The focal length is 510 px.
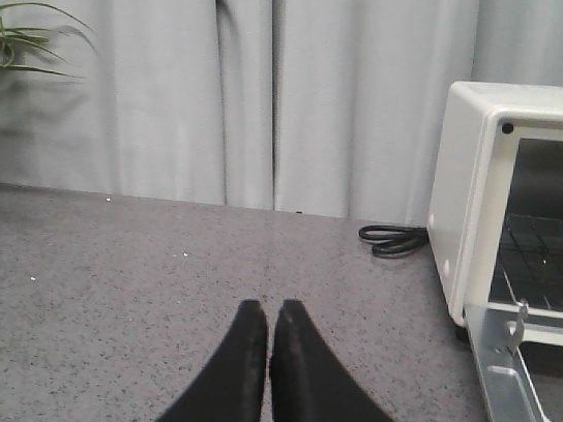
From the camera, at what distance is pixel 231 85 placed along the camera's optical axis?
2.245 feet

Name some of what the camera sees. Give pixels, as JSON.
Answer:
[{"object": "black cable", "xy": [392, 238]}]

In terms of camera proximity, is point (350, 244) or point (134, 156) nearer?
point (350, 244)

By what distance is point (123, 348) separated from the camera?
0.412 meters

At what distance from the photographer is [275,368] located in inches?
3.84

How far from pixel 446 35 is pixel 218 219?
365 mm

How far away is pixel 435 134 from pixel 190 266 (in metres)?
0.344

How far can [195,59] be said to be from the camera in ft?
2.202

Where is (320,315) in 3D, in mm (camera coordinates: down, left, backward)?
(96, -35, -471)

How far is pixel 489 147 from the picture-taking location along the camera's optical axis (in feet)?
1.205

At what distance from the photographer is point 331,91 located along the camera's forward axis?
65.9 centimetres

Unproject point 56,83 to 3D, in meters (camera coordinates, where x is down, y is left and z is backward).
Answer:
(-0.183, 0.322, -0.722)

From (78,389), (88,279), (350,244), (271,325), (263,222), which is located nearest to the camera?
(78,389)

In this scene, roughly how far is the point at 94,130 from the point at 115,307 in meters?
0.360

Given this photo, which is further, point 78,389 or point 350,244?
point 350,244

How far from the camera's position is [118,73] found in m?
0.706

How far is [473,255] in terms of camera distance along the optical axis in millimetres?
396

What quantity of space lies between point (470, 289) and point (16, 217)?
1.819 ft
